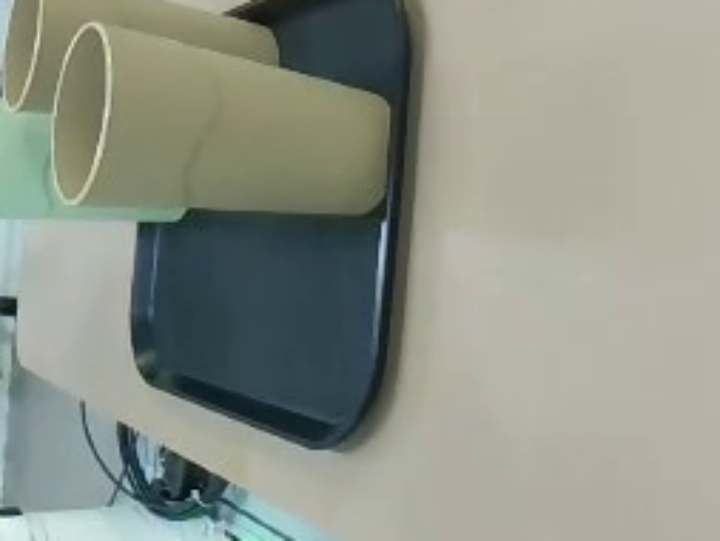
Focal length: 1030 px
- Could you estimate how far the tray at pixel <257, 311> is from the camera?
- The depth is 63.9 centimetres.
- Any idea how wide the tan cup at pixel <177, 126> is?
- Roughly 7.2 centimetres.
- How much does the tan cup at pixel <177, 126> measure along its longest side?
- close to 16.7 centimetres
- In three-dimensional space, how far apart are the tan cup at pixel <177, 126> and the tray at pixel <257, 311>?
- ~21.2 centimetres
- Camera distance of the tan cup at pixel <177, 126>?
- I'd estimate 44.8 centimetres.
